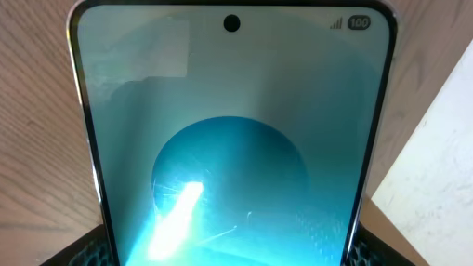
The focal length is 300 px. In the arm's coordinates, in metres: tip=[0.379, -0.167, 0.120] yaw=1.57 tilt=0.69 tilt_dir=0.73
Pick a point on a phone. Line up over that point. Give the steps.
Phone: at (233, 83)
Where the gripper would land: (221, 243)
Offset right in the image ≈ 0.012 m
Offset up in the image ≈ 0.049 m
Image right, in the arm's axes = (cos(yaw), sin(yaw)) = (cos(1.57), sin(1.57)) = (0.001, 1.000)
Image up, in the arm's axes = (-sin(yaw), cos(yaw)) = (-1.000, 0.001)
Move = offset right × image right + offset up × image up = 0.012 × (0.001, 1.000) + 0.049 × (-1.000, 0.001) = (-0.049, 0.012) m
New position = tip + move = (0.379, -0.167) + (-0.049, 0.012) = (0.330, -0.155) m
Length of the move = √((-0.049)² + 0.012²) = 0.050 m
Already lined up (within 0.02 m)? 0.050 ≥ 0.02, so no
